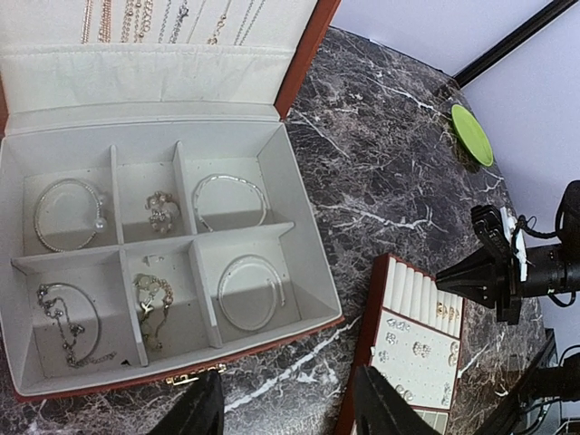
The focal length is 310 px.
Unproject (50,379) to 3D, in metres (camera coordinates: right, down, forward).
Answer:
(-0.164, 0.114, 0.156)

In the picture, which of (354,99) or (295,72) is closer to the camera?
(295,72)

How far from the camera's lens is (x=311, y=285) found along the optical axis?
0.25 meters

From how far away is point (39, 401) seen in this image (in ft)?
0.49

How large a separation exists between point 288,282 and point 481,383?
360mm

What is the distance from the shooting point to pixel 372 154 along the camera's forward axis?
1.293 ft

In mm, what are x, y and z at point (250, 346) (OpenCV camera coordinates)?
(-20, 80, 182)

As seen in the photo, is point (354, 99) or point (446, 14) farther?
point (446, 14)

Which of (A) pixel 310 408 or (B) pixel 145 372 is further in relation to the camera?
(A) pixel 310 408

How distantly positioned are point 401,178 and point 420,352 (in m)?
0.23

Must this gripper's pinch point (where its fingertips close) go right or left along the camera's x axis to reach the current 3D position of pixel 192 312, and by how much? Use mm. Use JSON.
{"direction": "left", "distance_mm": 73}

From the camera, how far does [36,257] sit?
0.527 feet

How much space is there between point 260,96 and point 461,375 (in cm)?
42.3

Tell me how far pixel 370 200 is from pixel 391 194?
42 mm

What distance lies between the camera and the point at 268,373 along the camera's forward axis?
239 millimetres

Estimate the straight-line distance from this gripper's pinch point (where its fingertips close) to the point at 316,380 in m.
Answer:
0.19

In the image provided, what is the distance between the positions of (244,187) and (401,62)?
0.48 metres

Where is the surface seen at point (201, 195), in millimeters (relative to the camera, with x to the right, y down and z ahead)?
(-71, -20, 267)

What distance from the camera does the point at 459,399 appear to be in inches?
12.78

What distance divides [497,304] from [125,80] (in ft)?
1.34

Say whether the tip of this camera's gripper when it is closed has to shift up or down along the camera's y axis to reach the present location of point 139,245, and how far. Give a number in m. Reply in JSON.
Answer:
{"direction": "up", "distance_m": 0.036}

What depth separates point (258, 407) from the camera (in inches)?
8.83

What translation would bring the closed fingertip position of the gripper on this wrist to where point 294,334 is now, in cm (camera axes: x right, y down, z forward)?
(0.5, 2.4, 10.7)

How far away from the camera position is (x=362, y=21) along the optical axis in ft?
1.70

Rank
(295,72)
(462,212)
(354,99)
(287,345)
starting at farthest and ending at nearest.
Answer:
(462,212)
(354,99)
(287,345)
(295,72)

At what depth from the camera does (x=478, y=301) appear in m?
0.31

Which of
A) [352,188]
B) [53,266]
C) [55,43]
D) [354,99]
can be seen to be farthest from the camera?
[354,99]
